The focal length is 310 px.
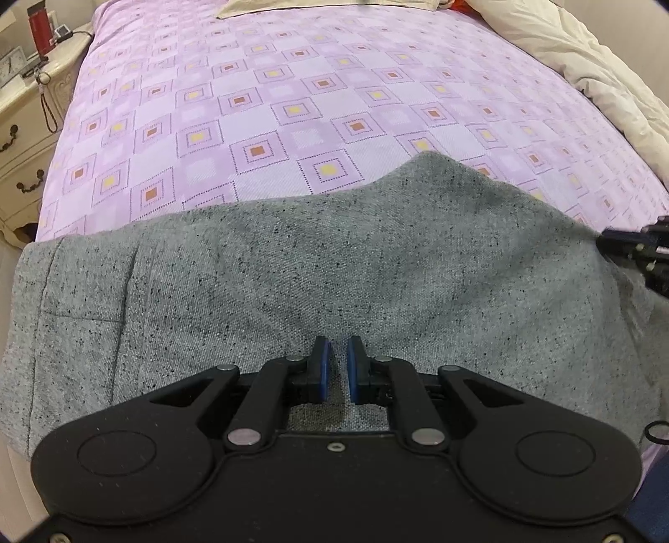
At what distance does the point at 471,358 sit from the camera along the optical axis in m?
0.155

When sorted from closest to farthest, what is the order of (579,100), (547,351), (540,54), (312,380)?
(312,380) → (547,351) → (579,100) → (540,54)

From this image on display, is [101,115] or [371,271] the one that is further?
[101,115]

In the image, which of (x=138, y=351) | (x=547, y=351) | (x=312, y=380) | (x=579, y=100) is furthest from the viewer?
(x=579, y=100)

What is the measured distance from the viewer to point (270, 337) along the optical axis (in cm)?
14.2

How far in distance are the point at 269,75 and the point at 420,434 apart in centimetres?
33.8

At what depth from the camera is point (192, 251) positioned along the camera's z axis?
0.146 metres

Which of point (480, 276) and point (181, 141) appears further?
point (181, 141)

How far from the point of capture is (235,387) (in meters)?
0.090

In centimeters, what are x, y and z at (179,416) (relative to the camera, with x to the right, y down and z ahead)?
(-3.8, 3.3, 6.3)

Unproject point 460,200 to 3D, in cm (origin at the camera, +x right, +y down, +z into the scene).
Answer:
(7.9, -5.2, 18.9)

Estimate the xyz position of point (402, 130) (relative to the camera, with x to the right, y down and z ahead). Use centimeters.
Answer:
(5.4, -12.9, 24.3)

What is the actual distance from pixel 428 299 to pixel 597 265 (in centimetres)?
16.1

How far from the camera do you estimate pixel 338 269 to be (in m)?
0.163

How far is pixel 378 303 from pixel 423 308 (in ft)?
0.083

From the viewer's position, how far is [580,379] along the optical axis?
0.151m

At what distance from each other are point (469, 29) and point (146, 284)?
31.09 inches

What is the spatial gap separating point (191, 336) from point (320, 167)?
14.5 centimetres

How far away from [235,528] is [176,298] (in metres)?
0.120

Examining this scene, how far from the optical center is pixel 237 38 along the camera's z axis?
317mm

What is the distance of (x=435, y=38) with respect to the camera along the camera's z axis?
1.259ft

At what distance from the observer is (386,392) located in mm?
96

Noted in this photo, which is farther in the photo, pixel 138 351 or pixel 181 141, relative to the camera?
pixel 181 141
